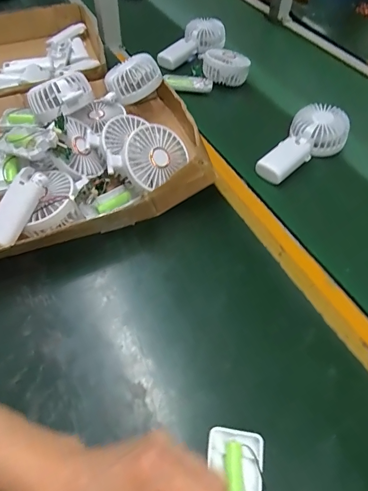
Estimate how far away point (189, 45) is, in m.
0.73
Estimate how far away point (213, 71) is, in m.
0.67
